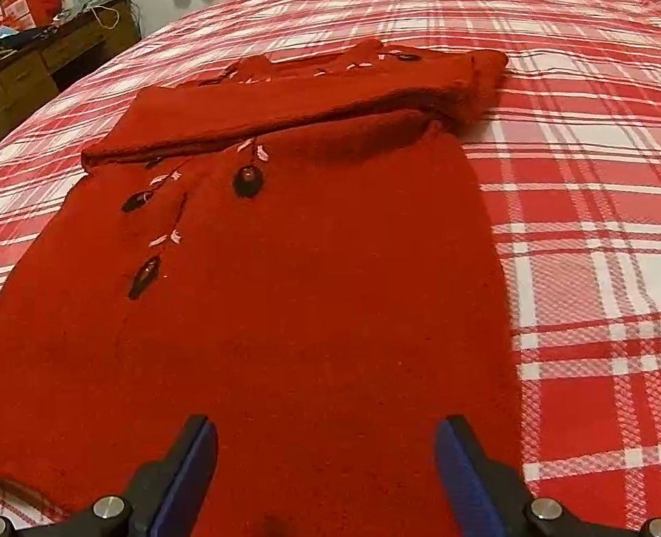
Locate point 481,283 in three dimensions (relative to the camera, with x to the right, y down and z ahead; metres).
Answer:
(0.066, 0.006, 0.179)

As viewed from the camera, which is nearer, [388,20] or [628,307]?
[628,307]

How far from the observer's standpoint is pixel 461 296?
0.177 m

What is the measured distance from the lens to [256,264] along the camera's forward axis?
220 mm

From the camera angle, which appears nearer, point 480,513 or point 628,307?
point 480,513

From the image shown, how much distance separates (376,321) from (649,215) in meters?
0.168

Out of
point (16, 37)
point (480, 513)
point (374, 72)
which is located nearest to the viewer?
point (480, 513)

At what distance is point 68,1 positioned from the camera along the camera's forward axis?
188.4 cm

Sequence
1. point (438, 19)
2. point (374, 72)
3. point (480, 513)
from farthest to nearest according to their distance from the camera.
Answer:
point (438, 19) → point (374, 72) → point (480, 513)

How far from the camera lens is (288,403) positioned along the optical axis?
6.35 inches

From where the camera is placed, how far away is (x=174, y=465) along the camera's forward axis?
0.083 meters

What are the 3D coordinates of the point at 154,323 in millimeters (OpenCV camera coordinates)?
(-92, 27, 209)

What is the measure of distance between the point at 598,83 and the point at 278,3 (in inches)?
34.02

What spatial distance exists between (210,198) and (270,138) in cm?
6.1

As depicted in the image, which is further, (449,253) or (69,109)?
(69,109)

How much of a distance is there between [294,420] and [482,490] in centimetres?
9.2

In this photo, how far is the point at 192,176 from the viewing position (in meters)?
0.295

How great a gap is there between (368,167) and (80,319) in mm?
201

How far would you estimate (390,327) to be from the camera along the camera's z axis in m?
0.175

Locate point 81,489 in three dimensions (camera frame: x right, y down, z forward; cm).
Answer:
(-11.3, 9.7, 14.9)

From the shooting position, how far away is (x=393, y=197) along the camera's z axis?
0.237m

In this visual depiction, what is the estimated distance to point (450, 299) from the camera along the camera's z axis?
17.7 cm

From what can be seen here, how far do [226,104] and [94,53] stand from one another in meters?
2.327
